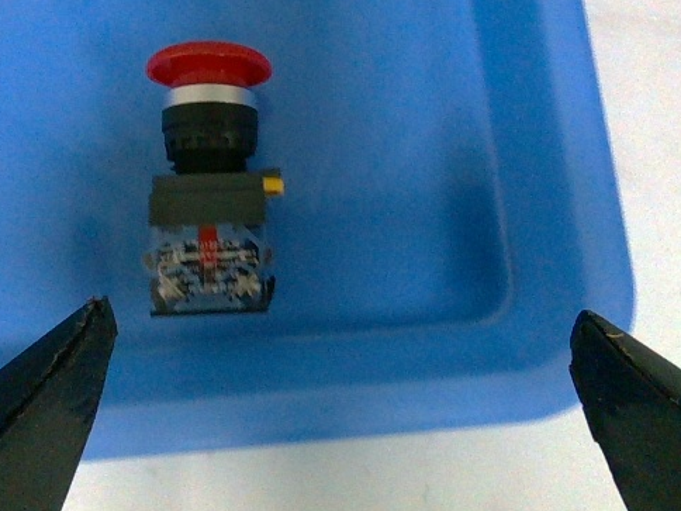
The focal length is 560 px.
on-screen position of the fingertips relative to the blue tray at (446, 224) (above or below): Below.
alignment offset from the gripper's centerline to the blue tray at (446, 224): Right by 4.8 cm, down by 3.9 cm.
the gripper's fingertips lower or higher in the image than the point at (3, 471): Higher.
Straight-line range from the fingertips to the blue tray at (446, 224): 10.4 cm.
